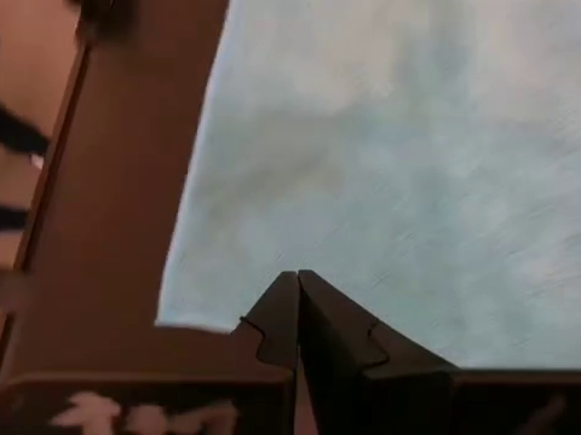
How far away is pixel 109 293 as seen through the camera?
0.231 meters

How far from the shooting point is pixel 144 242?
9.29 inches

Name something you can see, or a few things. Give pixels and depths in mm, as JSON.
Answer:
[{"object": "towel", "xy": [437, 169], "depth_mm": 238}]

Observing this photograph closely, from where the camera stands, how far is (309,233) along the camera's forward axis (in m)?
0.233

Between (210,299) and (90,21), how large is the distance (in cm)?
21.2

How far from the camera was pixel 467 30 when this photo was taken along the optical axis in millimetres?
253

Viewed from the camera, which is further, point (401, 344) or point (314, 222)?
point (314, 222)

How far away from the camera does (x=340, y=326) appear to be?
0.072 meters

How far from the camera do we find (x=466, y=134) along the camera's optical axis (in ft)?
0.789

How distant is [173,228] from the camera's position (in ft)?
0.777

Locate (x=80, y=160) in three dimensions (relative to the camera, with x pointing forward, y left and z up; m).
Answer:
(0.247, 0.139, 0.038)

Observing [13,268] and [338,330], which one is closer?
[338,330]

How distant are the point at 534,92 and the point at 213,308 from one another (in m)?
0.230

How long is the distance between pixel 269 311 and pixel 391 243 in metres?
0.165

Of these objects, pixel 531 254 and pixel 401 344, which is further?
pixel 531 254

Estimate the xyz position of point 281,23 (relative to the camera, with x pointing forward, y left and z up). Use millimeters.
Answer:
(258, 7, 128)

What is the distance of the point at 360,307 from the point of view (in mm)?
82

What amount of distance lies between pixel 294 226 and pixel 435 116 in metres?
0.108
